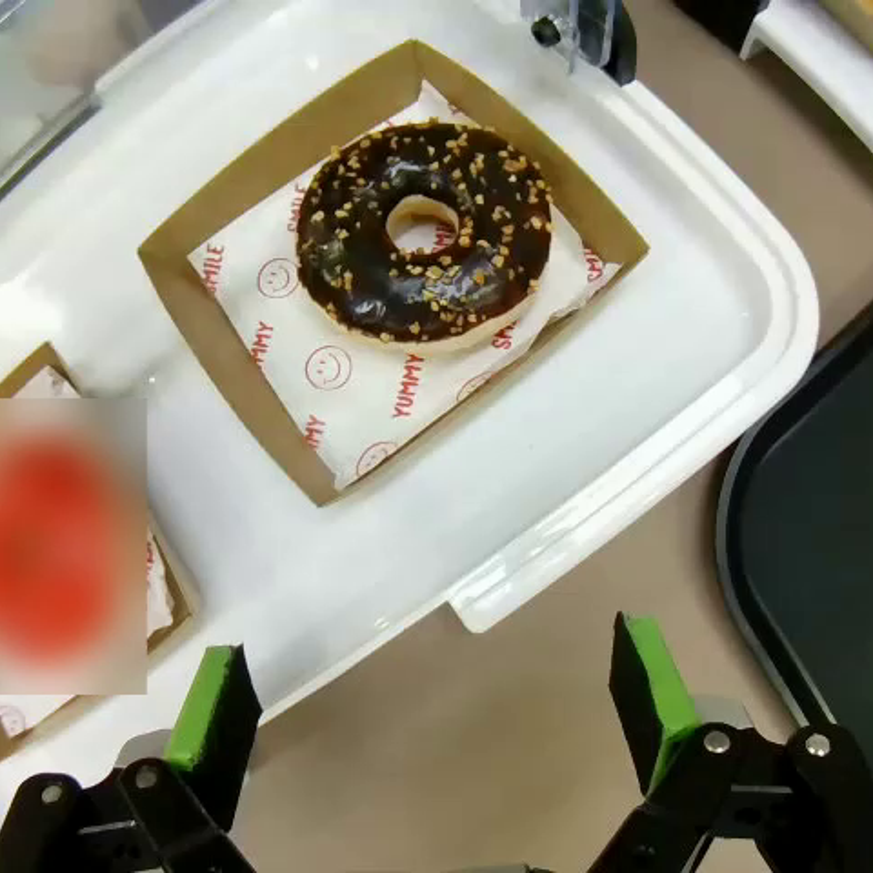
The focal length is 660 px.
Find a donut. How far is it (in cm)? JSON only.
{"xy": [457, 173], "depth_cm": 21.5}
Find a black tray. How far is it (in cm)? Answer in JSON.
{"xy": [837, 504], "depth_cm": 20.9}
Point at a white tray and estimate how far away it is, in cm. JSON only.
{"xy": [688, 353], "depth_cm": 22.2}
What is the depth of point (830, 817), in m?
0.066
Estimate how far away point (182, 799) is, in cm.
8.7
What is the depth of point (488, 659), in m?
0.229
